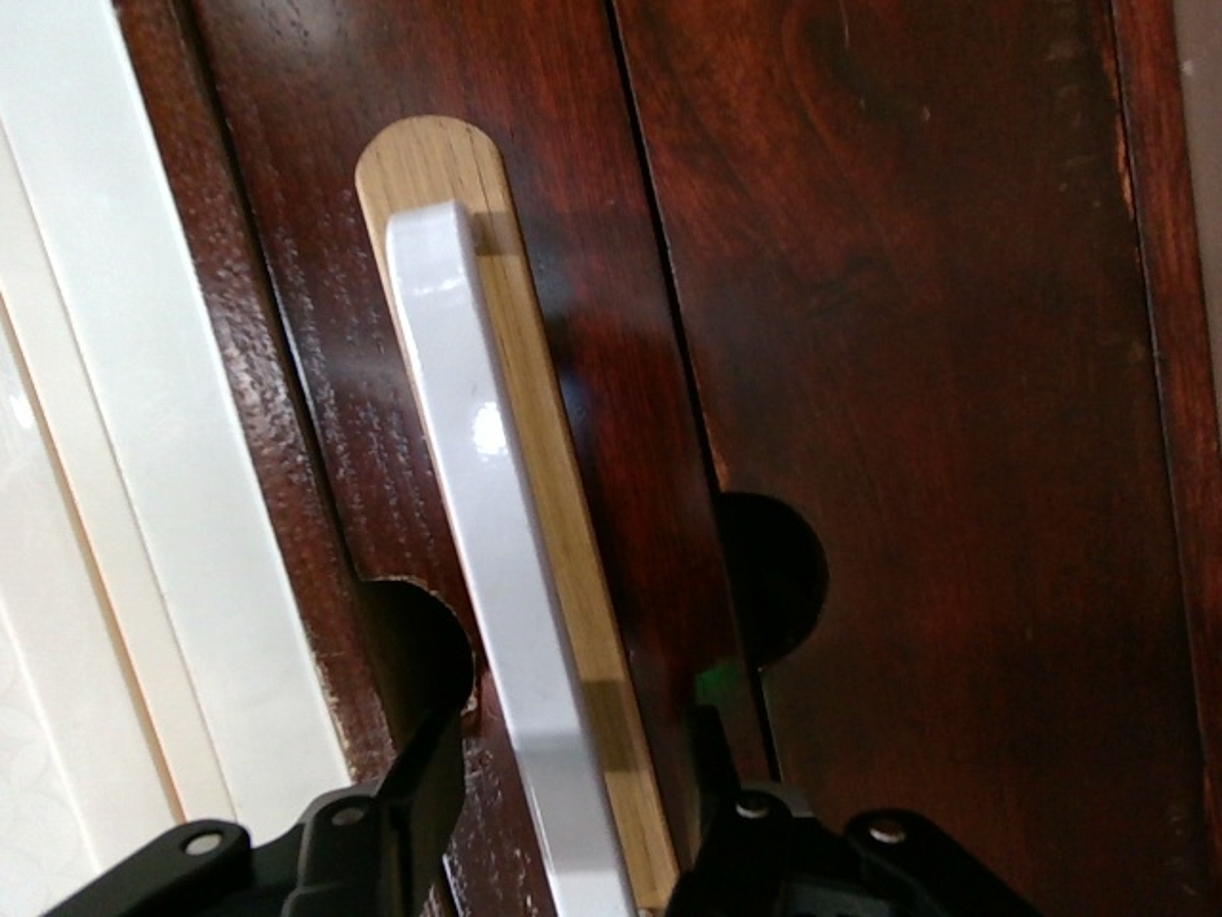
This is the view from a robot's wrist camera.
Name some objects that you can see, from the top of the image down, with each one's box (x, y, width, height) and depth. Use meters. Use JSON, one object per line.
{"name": "dark wooden cabinet", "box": [116, 0, 1106, 917], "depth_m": 0.153}
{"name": "white handle", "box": [386, 203, 250, 714], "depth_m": 0.120}

